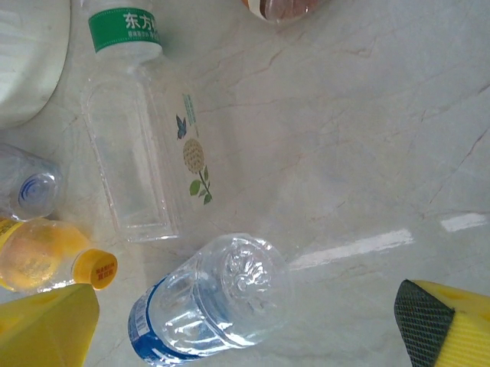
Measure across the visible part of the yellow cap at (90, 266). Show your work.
Real size ~ 3.3 cm
Endpoints: (75, 262), (115, 275)
Apparent size = sqrt((115 - 75)**2 + (275 - 262)**2) = 42 px
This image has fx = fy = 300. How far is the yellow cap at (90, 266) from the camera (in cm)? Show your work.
Depth = focal length * real size / apparent size = 300 * 3.3 / 42 = 23.6 cm
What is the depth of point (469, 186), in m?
0.17
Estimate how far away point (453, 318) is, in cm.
6.8
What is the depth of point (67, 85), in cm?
24.6
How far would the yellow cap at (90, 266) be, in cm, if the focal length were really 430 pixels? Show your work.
Depth = focal length * real size / apparent size = 430 * 3.3 / 42 = 33.8 cm
